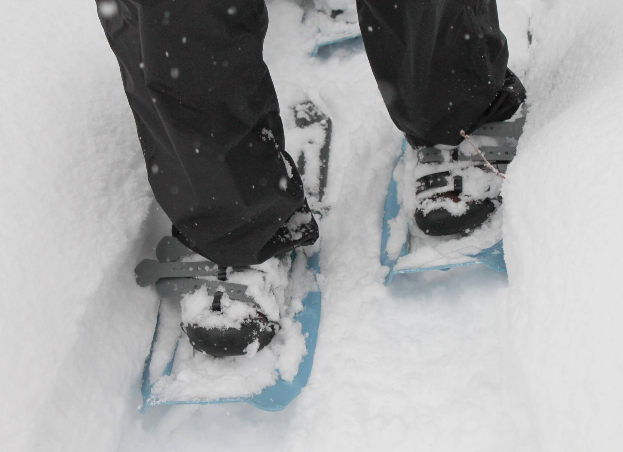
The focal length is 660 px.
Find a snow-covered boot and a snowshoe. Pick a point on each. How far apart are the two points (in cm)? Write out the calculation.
Snow-covered boot: pixel (465, 180), depth: about 84.0 cm
Snowshoe: pixel (240, 305), depth: about 80.1 cm
Gap across the image: about 32.0 cm
Depth gap = 84.0 - 80.1 = 3.9 cm
Distance = sqrt(gap across the image^2 + depth gap^2) = sqrt(32.0^2 + 3.9^2) = 32.2 cm
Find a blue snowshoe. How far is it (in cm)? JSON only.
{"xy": [448, 204], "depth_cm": 83.3}
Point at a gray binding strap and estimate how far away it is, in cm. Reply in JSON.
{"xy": [208, 285], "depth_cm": 82.5}
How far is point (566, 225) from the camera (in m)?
0.665
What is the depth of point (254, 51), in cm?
67.4
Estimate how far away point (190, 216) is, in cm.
74.6
